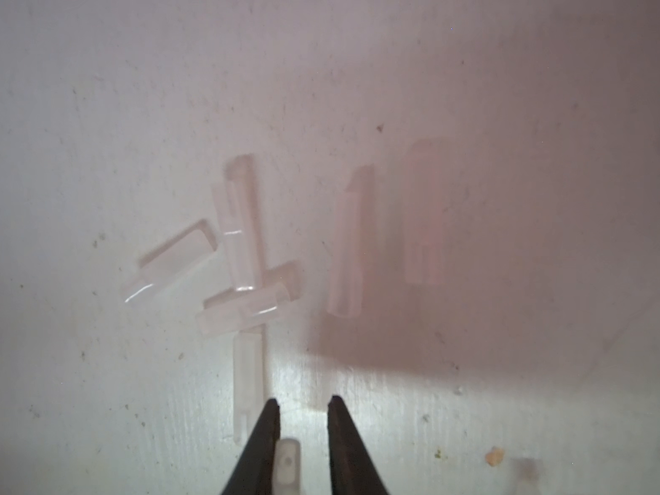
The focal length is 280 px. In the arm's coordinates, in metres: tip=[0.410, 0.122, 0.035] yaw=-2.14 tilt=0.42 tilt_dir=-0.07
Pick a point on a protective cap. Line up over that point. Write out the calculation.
Protective cap: at (288, 463)
Where the gripper would land: (320, 376)
Error right in the picture: about 0.000 m
Error up in the picture: about 0.005 m, ignoring height (the point only appears below the landing spot because of the viewpoint)
Picture right, in the arm's axes = (cos(yaw), sin(yaw)) = (cos(-2.14), sin(-2.14)) = (-0.539, -0.842)
Picture up, in the arm's axes = (-sin(yaw), cos(yaw)) = (0.842, -0.539)
Move = error right * picture right + error up * picture up = 0.000 * (-0.539, -0.842) + 0.005 * (0.842, -0.539) = (0.004, -0.003) m
Target = tip + move = (0.410, 0.122) + (0.004, -0.003) = (0.414, 0.119) m
Distance to move = sqrt(0.004^2 + (-0.003)^2) = 0.005 m
Already lined up (within 0.02 m)? 0.005 < 0.02, so yes
